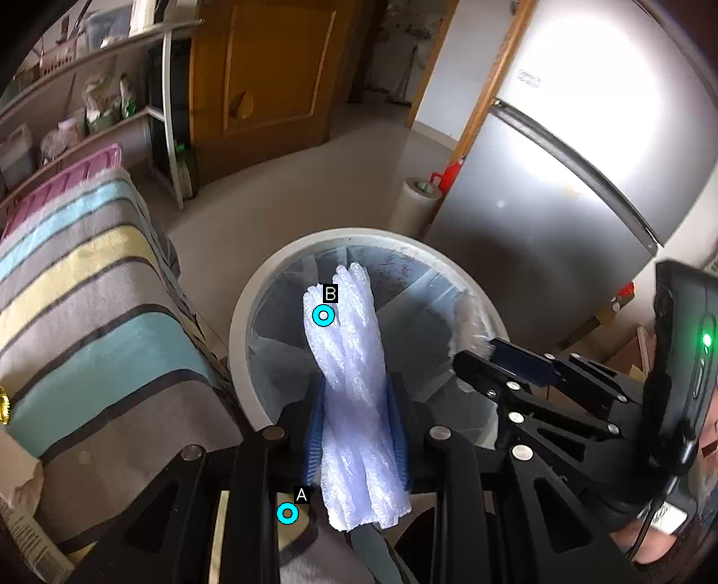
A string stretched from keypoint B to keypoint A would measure ninety-nine millimetres.
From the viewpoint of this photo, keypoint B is one hundred twenty-six millimetres away.
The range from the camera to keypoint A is one hundred two millimetres.
